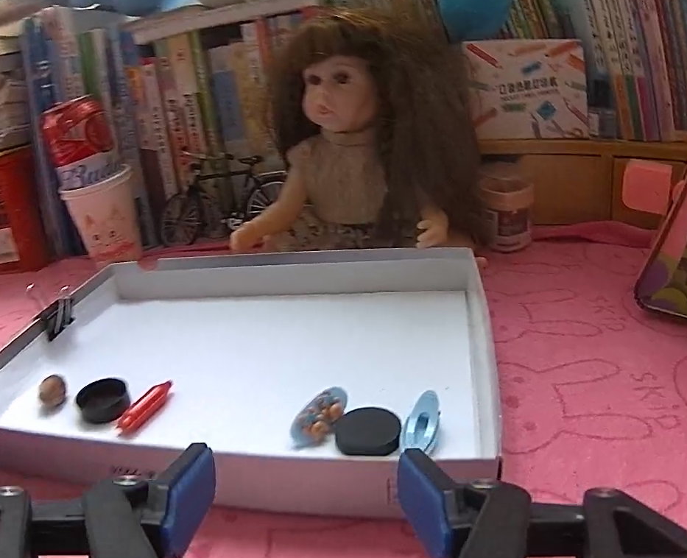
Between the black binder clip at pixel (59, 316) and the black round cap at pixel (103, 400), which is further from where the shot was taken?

the black binder clip

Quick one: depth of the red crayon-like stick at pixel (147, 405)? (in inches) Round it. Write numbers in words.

eleven inches

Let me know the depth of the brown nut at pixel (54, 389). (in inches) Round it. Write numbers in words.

twelve inches

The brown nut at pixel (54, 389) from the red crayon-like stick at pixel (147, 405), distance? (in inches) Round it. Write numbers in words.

three inches

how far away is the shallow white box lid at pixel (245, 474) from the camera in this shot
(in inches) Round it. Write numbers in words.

eight inches

